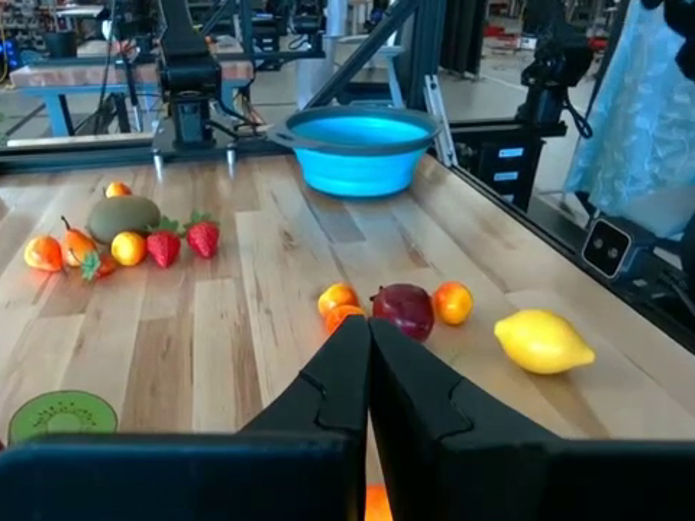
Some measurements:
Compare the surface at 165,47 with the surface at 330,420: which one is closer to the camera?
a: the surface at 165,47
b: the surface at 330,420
b

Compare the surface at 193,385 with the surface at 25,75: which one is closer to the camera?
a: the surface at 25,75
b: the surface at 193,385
b

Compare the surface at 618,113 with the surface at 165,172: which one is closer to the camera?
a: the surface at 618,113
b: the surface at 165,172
b

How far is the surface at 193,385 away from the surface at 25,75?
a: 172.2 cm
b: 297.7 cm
a

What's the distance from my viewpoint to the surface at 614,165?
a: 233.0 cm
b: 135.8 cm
a

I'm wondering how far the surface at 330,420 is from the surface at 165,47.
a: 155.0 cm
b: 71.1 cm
b

